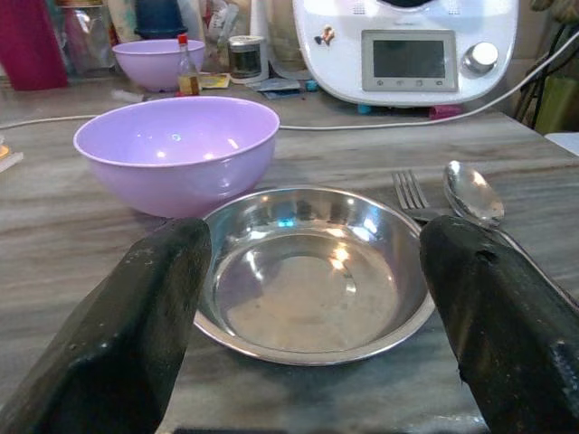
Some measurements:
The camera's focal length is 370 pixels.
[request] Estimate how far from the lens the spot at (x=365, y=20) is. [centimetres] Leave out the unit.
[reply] 47.8
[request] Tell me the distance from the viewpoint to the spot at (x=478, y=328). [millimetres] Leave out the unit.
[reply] 72
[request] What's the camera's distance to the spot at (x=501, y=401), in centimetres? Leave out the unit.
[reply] 6.5
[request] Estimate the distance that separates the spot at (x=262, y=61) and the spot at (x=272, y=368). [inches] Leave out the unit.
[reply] 21.4
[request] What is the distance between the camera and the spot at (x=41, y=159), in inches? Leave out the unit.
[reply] 14.5
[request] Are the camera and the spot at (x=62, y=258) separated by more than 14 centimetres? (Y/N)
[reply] Y
